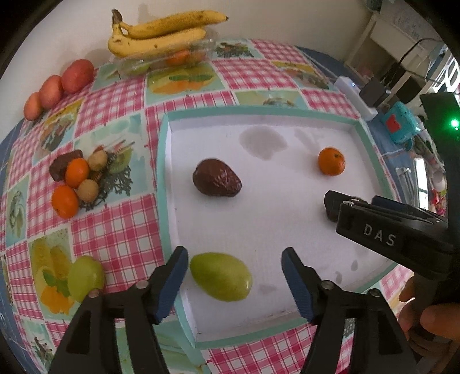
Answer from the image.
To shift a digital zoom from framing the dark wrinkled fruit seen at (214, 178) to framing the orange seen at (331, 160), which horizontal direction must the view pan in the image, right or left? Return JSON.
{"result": "right"}
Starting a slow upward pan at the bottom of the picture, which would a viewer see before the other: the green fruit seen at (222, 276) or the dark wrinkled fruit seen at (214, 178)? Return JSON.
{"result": "the green fruit"}
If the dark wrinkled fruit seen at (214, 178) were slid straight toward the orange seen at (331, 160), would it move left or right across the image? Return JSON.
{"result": "right"}
